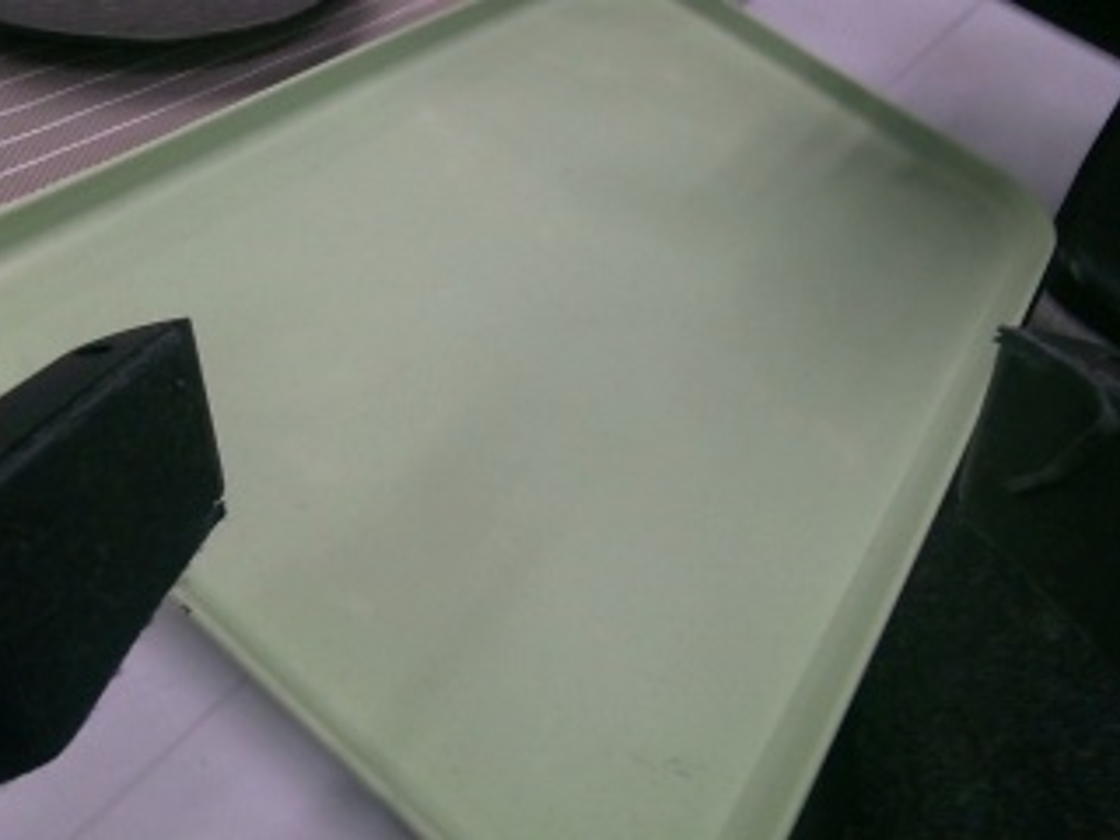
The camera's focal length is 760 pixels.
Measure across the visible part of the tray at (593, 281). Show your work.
Real span ≈ 26.7 cm
Edge pixels: (143, 152), (887, 612)
Span in pixels = sqrt((887 - 143)^2 + (612 - 152)^2) = 875 px
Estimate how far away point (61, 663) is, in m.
0.064
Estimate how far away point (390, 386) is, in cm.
22.4
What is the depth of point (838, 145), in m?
0.355
